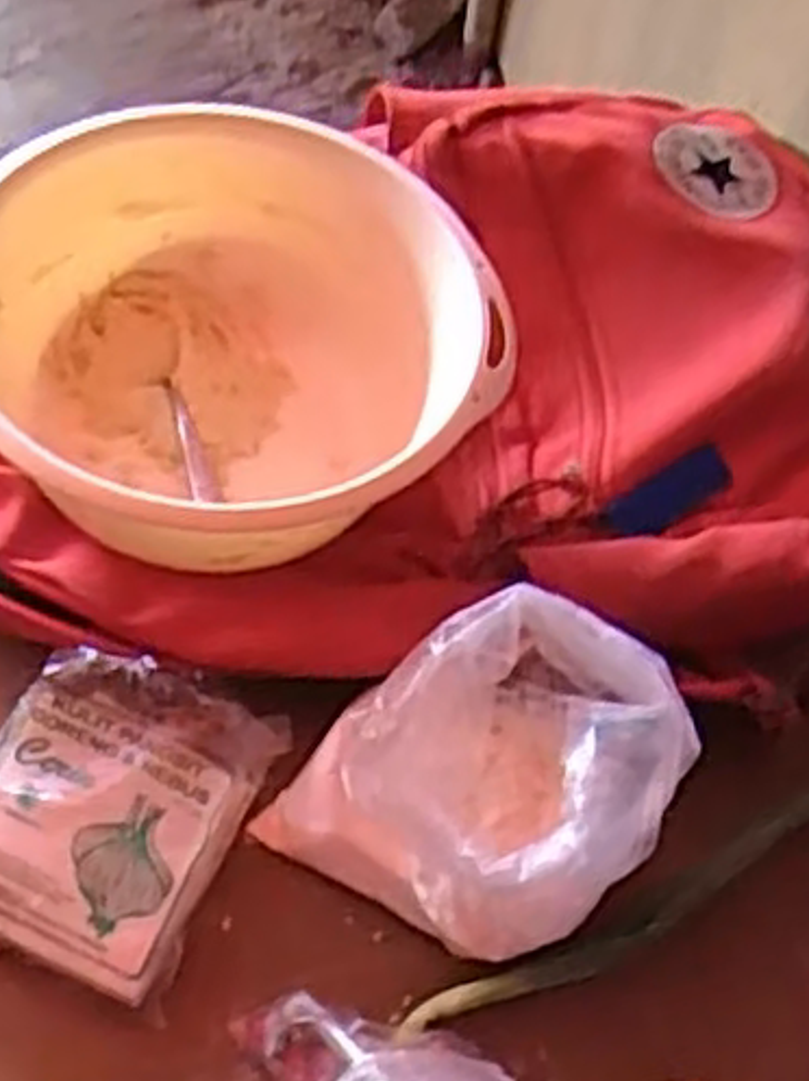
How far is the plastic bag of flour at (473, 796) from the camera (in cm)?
59.9
